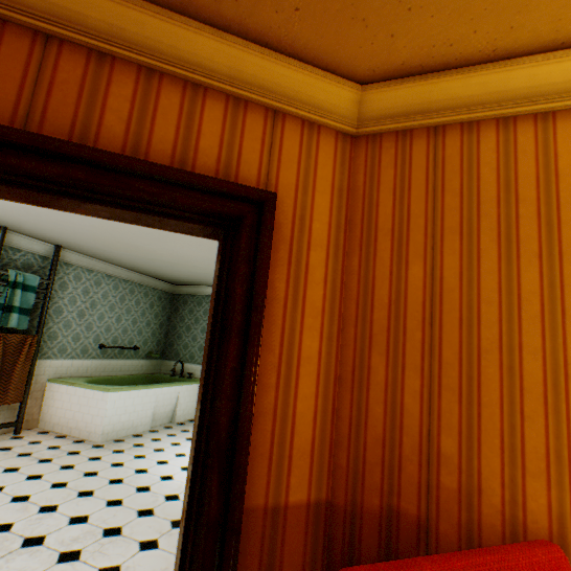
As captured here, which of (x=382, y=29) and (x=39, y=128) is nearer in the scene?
(x=39, y=128)

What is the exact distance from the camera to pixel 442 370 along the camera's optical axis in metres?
1.52

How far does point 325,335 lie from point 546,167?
1.29m

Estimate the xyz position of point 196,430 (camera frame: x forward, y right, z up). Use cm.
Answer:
(142, -38, -62)

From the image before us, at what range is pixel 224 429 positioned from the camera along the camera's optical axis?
1.35 m

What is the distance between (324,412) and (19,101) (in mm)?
1888

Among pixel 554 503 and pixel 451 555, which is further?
pixel 554 503

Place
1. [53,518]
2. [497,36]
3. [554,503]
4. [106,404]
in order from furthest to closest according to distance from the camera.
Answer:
[106,404], [53,518], [497,36], [554,503]

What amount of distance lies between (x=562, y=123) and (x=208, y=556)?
242cm

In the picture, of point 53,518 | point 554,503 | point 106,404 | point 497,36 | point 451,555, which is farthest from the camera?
point 106,404

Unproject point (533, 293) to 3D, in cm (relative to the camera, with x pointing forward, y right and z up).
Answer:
(146, 110, -4)

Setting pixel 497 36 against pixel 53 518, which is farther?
pixel 53 518

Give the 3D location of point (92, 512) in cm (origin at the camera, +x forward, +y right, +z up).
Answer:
(326, -189, -223)

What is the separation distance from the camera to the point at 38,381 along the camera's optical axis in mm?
5892

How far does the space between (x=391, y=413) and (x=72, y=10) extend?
2264mm

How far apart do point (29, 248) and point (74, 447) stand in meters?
3.33

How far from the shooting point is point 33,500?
3398 mm

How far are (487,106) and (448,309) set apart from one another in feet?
3.38

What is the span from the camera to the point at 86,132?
4.80ft

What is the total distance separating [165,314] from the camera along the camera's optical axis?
8.91 metres

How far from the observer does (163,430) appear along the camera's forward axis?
645cm

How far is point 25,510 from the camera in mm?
3191

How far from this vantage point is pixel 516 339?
145 centimetres
